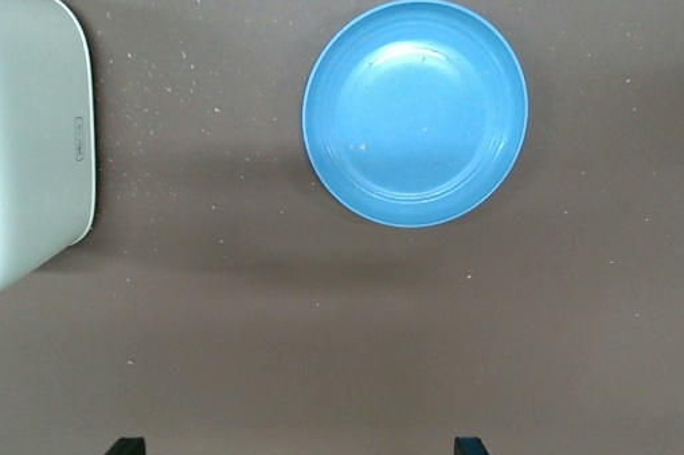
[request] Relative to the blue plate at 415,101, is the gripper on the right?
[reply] No.
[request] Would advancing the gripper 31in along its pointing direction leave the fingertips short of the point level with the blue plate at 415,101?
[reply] No.
